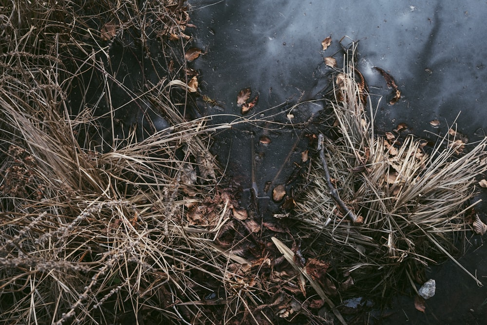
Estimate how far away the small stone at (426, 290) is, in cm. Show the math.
Endpoints: (428, 279), (428, 299)
Actual size ≈ 12.1 cm
Apparent size = 299 - 279 = 20 px
Focal length ≈ 360 px
Depth = focal length * actual size / apparent size = 360 * 12.1 / 20 = 217.8 cm
